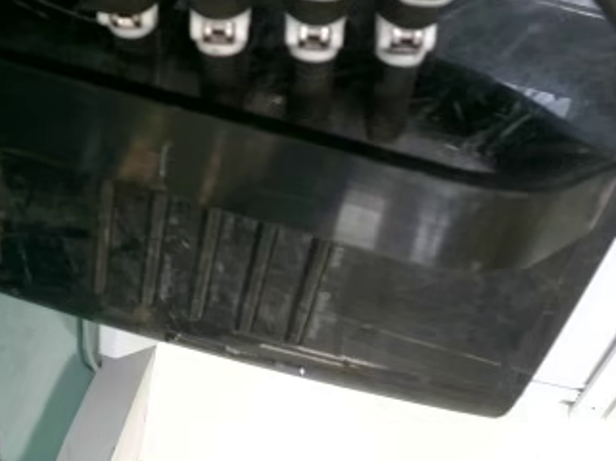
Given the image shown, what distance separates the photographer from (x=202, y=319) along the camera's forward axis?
24.1cm

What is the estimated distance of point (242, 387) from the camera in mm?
785

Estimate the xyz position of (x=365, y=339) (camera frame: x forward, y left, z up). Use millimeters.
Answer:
(240, -18, -35)

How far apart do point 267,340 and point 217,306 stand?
2.1 cm

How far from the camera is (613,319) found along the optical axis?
66.3 centimetres

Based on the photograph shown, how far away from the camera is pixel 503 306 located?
0.225 meters

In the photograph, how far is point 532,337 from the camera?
233mm

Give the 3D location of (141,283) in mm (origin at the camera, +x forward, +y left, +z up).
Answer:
(233, 52, -17)

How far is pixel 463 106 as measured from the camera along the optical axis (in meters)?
0.179

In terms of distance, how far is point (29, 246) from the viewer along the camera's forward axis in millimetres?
230

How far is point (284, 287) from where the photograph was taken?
228 mm

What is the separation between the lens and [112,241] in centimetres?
22.4

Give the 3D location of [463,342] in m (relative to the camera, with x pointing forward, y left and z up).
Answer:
(0.237, -0.049, -0.036)
